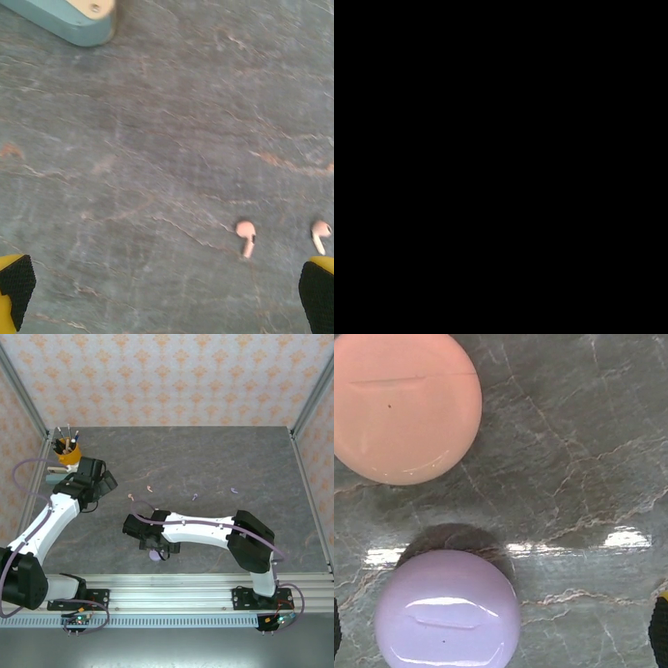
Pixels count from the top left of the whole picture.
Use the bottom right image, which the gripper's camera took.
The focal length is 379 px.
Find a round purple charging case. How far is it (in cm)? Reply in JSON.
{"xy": [448, 620], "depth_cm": 12.2}
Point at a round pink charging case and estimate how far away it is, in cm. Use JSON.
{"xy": [397, 398], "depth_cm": 10.4}
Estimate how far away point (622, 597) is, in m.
0.14
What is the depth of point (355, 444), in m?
0.11
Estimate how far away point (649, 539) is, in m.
0.13
